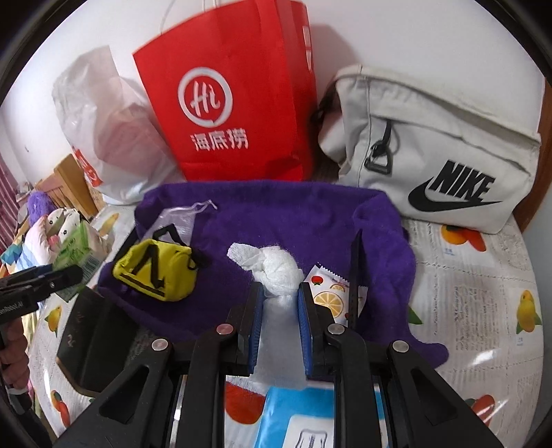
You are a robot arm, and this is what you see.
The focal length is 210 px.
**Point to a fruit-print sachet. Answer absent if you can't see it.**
[328, 293]

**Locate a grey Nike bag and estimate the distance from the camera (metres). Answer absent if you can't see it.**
[438, 145], 0.17 m

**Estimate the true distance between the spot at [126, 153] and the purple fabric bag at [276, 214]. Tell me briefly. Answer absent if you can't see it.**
Around 0.28 m, point to point.

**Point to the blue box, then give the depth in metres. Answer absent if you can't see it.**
[296, 410], 0.09 m

